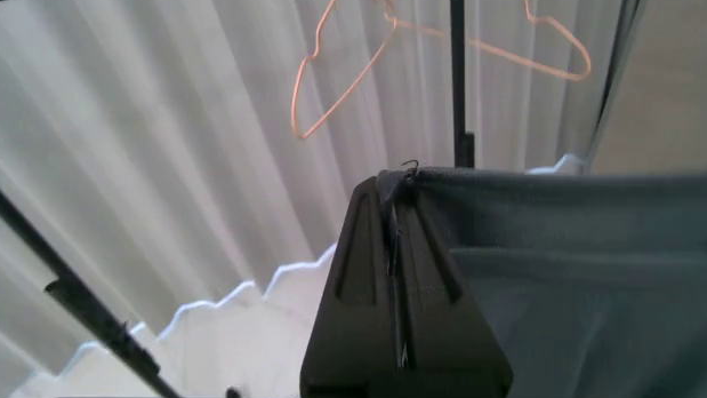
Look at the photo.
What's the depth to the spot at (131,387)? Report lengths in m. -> The spot at (131,387) sits about 1.22 m away.
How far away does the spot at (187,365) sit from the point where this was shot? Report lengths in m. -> 1.25 m or so.
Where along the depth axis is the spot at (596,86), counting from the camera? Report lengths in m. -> The camera is 1.50 m from the spot at (596,86).
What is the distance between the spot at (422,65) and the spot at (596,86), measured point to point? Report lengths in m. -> 0.80 m or so.
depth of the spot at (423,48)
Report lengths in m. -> Looks like 1.20 m.
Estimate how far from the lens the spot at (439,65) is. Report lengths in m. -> Its depth is about 1.25 m.
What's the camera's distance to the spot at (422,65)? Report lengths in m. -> It's about 1.23 m away.
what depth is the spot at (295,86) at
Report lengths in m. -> The spot at (295,86) sits about 1.12 m away.
